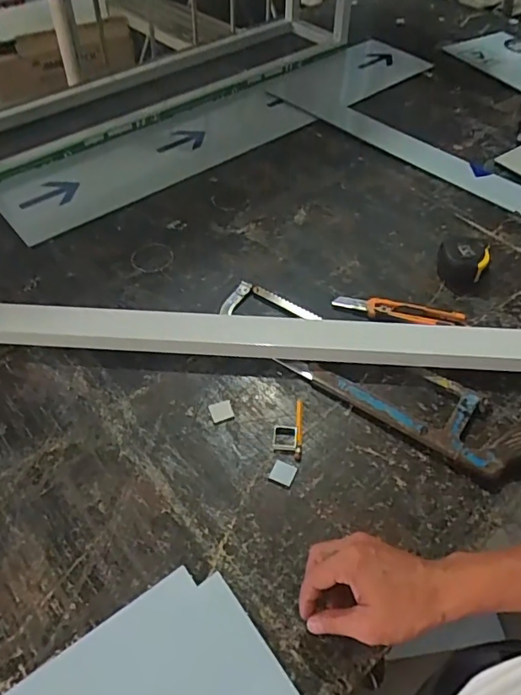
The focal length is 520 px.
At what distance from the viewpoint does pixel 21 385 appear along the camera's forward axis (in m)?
0.674

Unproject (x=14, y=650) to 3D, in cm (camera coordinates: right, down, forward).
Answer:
(-22.9, 28.3, 48.3)

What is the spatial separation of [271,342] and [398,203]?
0.415 meters

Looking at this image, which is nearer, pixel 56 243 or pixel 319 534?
pixel 319 534

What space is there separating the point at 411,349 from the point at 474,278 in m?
0.190

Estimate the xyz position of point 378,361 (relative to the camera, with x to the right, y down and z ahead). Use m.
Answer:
(0.152, 0.018, 0.670)

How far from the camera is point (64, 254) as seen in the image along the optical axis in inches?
32.54

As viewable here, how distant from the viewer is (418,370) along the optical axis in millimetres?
665

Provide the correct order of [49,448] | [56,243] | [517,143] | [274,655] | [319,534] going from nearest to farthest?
[274,655], [319,534], [49,448], [56,243], [517,143]

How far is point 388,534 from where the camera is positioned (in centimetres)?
54.7

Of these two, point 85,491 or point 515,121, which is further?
point 515,121

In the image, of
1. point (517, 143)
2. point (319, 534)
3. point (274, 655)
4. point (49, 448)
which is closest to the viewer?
point (274, 655)

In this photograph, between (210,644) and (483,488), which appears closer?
(210,644)

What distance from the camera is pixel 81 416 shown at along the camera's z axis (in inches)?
25.43

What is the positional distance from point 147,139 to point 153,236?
1.107 ft

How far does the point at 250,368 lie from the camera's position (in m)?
0.682

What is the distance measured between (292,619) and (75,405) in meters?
0.362

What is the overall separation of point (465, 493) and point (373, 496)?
0.102m

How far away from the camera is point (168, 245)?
2.801ft

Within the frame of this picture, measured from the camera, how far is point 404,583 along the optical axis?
1.387ft

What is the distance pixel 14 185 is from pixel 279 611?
2.939 ft

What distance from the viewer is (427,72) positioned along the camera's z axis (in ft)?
4.000

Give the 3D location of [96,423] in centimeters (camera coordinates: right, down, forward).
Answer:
(-20.2, 9.4, 63.8)
